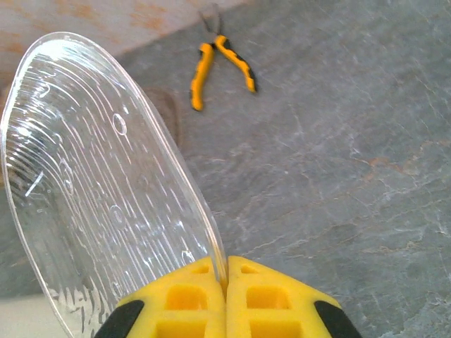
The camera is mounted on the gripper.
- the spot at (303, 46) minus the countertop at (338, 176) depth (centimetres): 5.0
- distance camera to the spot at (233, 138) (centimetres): 33.8
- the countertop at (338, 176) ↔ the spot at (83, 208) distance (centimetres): 23.6
